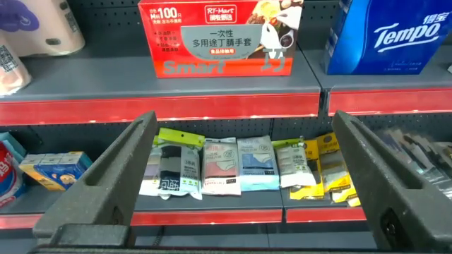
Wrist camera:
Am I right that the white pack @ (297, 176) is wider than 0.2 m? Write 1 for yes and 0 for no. 0
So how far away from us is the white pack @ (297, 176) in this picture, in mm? 723
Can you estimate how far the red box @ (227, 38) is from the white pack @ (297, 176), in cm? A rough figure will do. 52
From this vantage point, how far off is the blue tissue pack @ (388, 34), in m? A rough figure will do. 0.35
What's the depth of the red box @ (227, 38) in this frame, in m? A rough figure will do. 0.36
